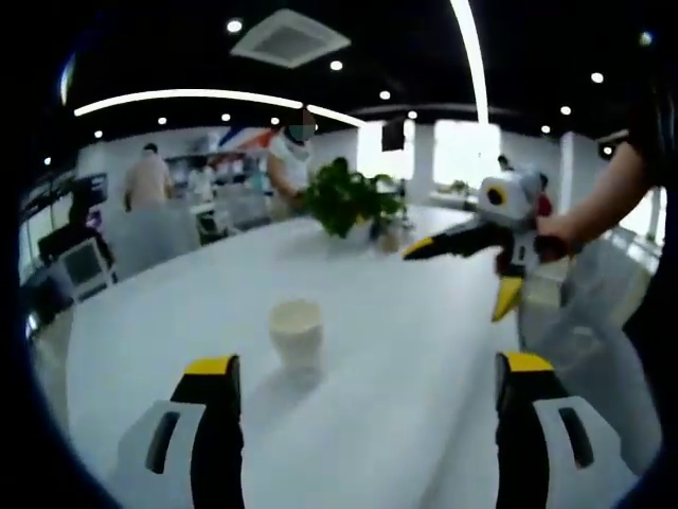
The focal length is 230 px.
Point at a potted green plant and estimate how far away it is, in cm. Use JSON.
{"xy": [342, 198], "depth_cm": 68.9}
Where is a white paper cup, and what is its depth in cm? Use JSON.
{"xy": [295, 320], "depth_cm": 25.3}
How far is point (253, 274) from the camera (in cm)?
61.7
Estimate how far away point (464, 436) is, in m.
0.196
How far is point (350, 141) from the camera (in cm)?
534.4
